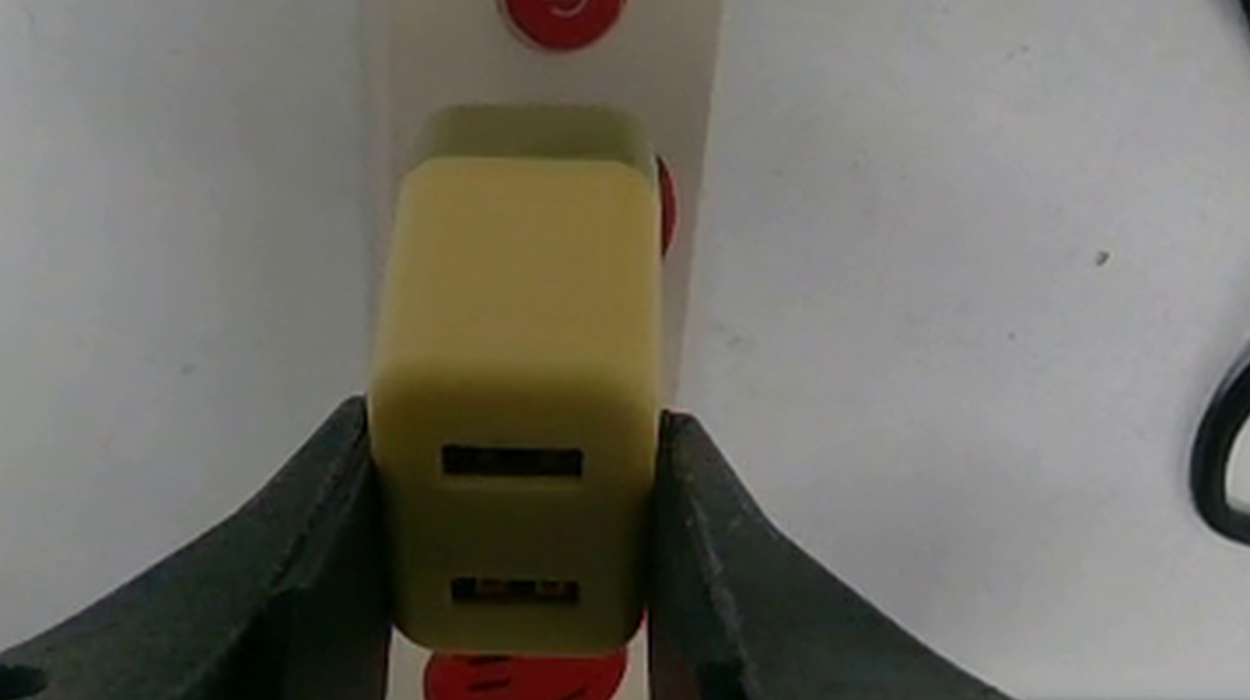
1. The yellow plug less wide than 5.3 cm? (Y/N)
Y
